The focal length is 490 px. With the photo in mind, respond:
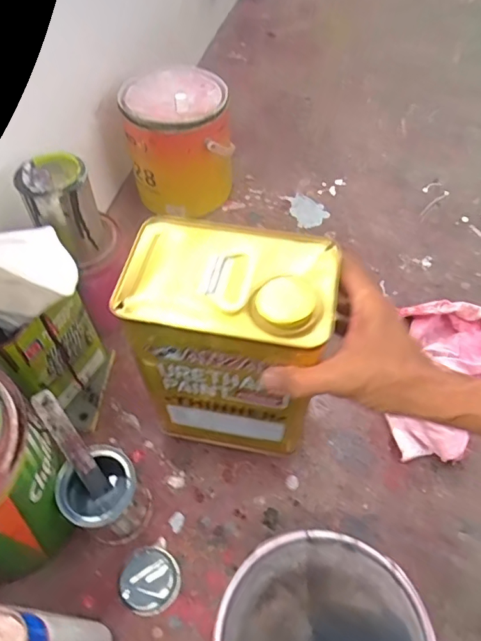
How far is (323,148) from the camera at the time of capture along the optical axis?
92.5cm

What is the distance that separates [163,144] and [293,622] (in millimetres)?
602

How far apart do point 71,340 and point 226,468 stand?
0.235 m

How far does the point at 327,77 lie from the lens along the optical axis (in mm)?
1062

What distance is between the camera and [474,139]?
961 mm

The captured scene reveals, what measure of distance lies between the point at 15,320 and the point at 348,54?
3.444ft

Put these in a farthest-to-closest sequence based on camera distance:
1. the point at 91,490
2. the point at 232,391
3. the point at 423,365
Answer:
the point at 91,490
the point at 232,391
the point at 423,365

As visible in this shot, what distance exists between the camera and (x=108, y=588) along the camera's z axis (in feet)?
1.707

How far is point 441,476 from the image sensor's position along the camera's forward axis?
57.4 cm

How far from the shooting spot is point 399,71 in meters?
1.178

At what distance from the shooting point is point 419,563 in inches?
20.79

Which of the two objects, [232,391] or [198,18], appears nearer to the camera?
[232,391]

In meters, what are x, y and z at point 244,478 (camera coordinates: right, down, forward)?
(0.005, 0.186, 0.579)

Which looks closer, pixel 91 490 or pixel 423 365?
pixel 423 365

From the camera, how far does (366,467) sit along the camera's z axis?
0.586 meters

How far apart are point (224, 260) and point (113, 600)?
0.378 meters

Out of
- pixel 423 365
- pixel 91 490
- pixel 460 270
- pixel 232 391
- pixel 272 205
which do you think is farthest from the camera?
pixel 272 205

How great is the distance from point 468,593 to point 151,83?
30.80 inches

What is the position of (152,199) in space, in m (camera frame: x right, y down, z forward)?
(-0.145, -0.198, 0.809)

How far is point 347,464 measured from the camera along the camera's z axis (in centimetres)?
58.8

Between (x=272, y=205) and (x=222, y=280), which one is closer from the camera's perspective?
(x=222, y=280)

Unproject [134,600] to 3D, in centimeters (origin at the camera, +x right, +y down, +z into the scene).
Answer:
(-10.8, 28.6, 50.2)

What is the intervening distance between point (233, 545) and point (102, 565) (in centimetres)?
14.3
